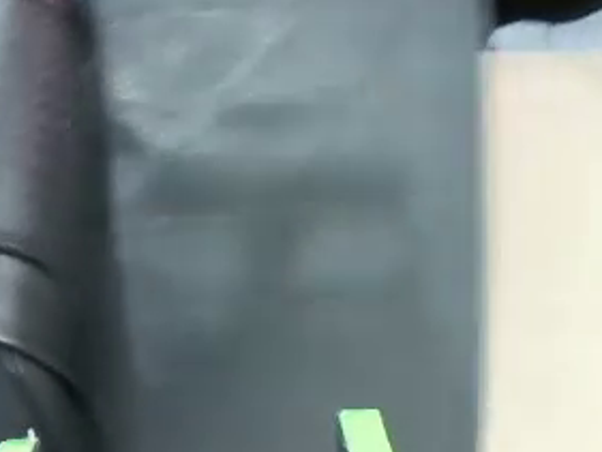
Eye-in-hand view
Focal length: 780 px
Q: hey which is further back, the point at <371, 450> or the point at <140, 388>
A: the point at <140, 388>
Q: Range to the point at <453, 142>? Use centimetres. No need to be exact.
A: 25 cm
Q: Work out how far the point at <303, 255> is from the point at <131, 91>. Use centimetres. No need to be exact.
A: 8 cm
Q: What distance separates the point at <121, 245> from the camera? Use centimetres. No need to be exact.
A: 25 cm
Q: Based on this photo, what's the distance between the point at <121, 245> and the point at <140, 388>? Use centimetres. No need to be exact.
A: 5 cm
